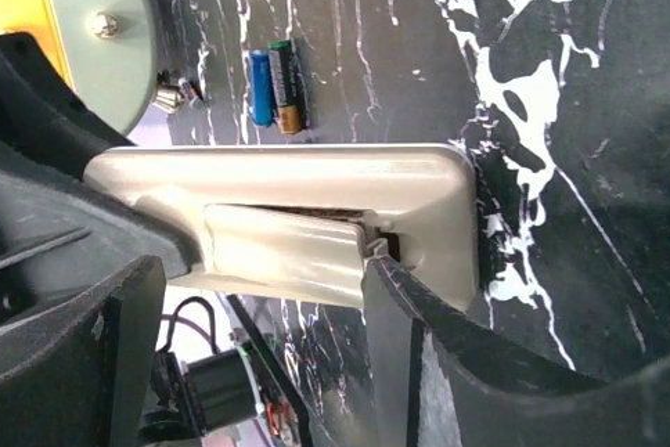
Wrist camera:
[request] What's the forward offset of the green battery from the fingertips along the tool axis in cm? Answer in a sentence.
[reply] The green battery is 13.9 cm ahead.
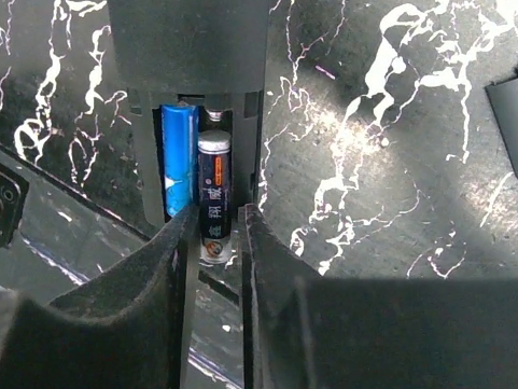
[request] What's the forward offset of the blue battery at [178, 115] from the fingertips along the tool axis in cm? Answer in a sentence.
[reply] The blue battery at [178, 115] is 0.5 cm ahead.
